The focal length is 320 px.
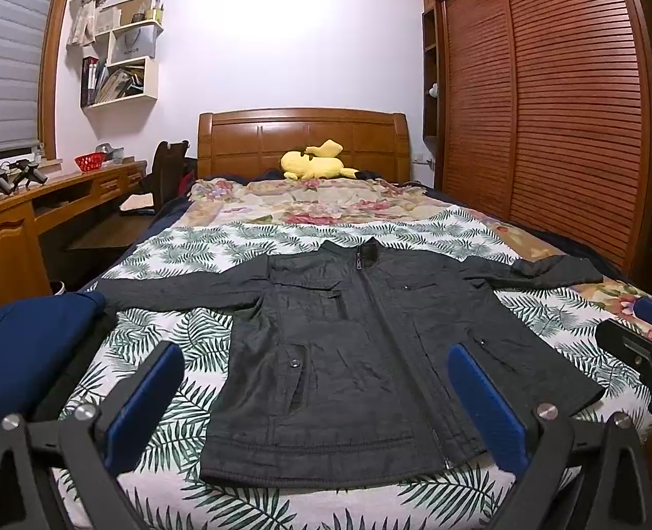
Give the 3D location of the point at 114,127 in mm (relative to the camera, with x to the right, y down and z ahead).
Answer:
(-1581, -1016, 1790)

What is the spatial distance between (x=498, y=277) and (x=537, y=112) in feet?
2.738

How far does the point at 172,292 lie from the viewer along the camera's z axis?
24.76 inches

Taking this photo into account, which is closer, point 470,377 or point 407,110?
point 470,377

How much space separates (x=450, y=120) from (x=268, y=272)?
163.7 cm

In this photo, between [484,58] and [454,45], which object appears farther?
[454,45]

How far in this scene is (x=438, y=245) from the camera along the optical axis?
0.943 metres

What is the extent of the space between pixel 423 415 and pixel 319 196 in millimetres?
1469

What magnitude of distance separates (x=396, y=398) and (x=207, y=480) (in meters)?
0.237

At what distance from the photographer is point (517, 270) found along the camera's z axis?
68.9 cm

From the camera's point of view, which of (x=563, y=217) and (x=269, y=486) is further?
(x=563, y=217)

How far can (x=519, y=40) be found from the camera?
0.910 metres

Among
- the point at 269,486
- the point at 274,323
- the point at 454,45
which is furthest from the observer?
the point at 454,45

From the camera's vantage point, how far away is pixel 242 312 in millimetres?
566

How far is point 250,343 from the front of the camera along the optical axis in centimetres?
47.6

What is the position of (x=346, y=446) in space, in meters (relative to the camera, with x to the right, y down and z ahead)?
(0.022, 0.185, 0.282)

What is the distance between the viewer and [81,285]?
1201 mm

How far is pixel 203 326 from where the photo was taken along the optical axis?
0.524 meters

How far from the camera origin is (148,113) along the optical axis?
181.7cm

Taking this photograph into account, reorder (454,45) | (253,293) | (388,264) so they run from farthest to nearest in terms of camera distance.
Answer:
(454,45) → (388,264) → (253,293)

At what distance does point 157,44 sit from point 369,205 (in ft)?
6.371

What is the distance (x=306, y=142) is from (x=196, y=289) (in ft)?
5.282

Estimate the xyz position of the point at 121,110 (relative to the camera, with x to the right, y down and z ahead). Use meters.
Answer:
(-1.516, -1.132, 1.752)
